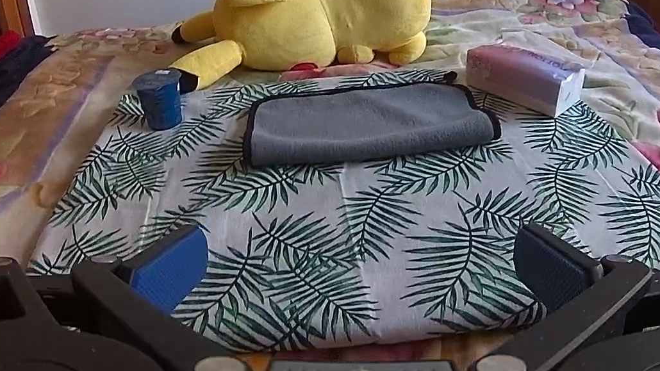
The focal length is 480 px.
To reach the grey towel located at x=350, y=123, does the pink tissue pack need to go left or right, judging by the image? Left.
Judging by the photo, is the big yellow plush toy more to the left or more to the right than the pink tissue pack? Left.
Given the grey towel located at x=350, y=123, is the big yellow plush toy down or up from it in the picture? Up.
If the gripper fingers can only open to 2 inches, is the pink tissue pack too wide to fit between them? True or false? True.
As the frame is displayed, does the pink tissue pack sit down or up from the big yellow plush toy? Down.
